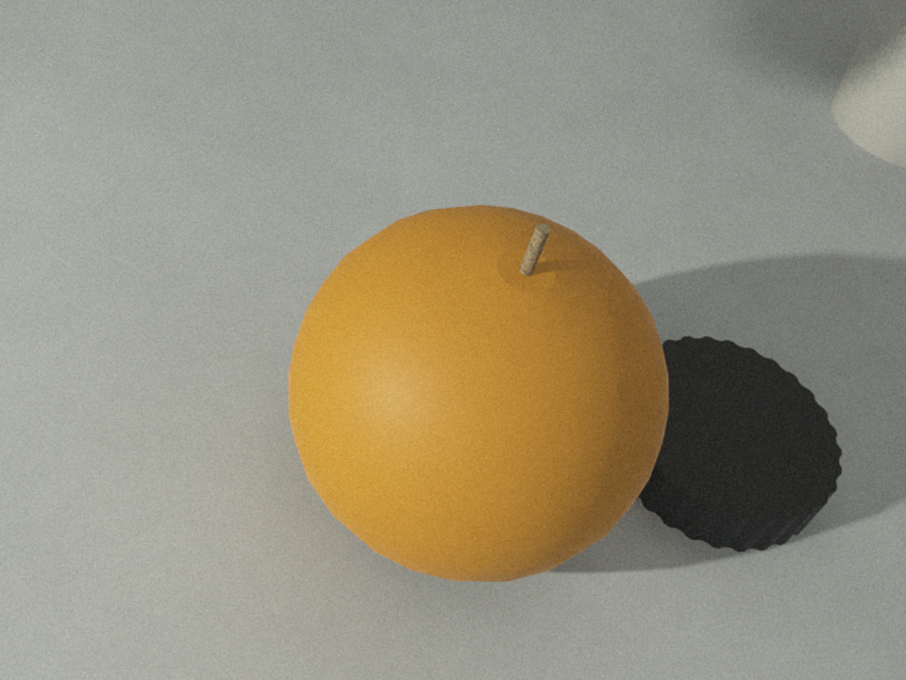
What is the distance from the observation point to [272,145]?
0.968 ft

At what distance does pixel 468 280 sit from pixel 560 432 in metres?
0.030

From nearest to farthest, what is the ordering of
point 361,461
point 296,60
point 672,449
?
point 361,461
point 672,449
point 296,60

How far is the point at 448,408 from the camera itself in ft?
0.566

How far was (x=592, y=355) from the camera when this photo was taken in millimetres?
179

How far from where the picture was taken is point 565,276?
18.6 centimetres

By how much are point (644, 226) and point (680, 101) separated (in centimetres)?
7.2

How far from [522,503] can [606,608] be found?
0.058 meters

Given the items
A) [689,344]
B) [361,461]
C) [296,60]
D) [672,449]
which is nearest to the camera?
[361,461]

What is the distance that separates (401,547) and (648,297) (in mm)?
130

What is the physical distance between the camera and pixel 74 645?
192 millimetres

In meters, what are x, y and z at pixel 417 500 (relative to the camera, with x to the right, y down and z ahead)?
(-0.006, 0.027, 0.178)

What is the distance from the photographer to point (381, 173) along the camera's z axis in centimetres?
29.8

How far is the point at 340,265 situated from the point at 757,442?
110 millimetres

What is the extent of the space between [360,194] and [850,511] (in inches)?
5.93

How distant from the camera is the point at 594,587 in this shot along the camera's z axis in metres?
0.225

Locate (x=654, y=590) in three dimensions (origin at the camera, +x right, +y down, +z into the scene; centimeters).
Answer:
(4.3, 5.4, 22.8)

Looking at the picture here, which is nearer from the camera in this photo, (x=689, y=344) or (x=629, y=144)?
(x=689, y=344)

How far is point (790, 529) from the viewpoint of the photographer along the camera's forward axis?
0.785 feet

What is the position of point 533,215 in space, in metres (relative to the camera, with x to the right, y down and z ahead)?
(0.015, -0.024, 0.203)

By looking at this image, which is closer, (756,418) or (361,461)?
(361,461)

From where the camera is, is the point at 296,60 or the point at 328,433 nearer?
the point at 328,433

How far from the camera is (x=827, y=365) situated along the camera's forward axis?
0.289 meters
